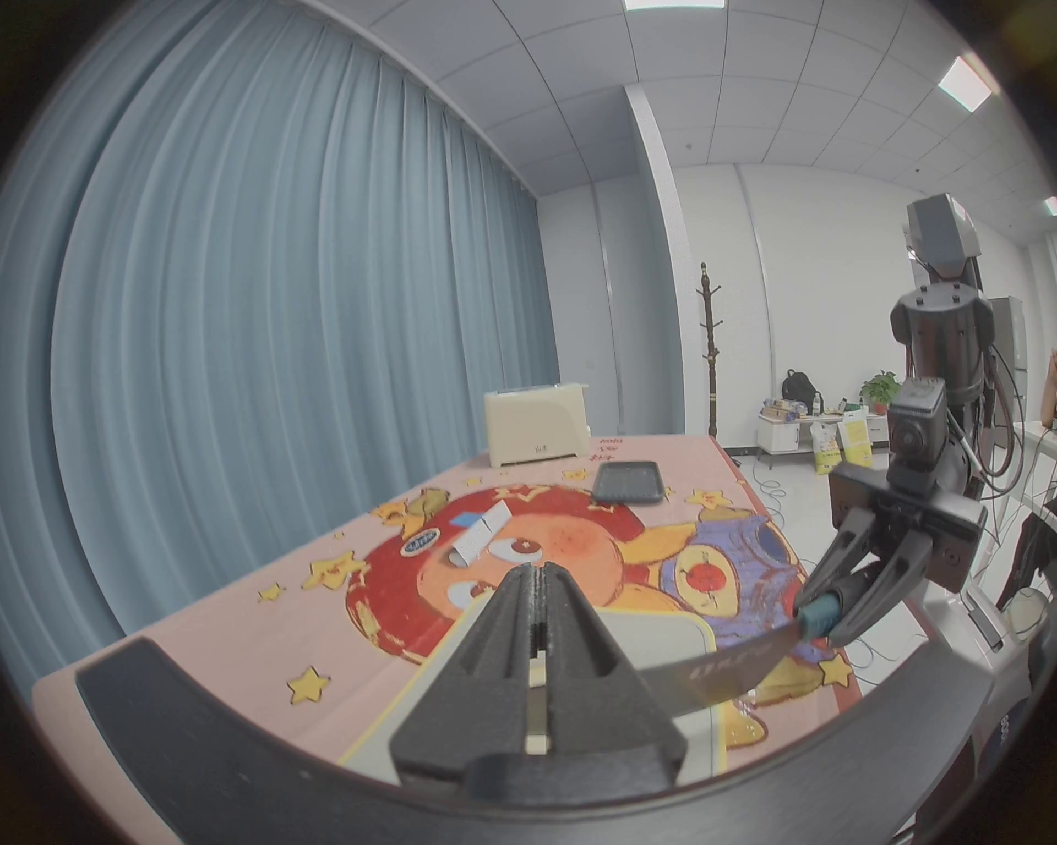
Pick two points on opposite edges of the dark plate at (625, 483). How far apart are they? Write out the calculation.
Actual span ≈ 11.1 cm
Edges: (593, 483), (663, 483)
Span in pixels = 663 - 593 = 70 px
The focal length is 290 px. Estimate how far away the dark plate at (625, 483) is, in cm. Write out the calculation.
Depth = focal length × actual span / span in pixels = 290 × 11.1 / 70 = 46.0 cm
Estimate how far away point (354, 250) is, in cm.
91.0
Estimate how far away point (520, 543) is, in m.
0.33
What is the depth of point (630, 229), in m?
2.42
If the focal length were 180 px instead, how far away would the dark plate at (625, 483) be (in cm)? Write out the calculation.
Depth = focal length × actual span / span in pixels = 180 × 11.1 / 70 = 28.5 cm
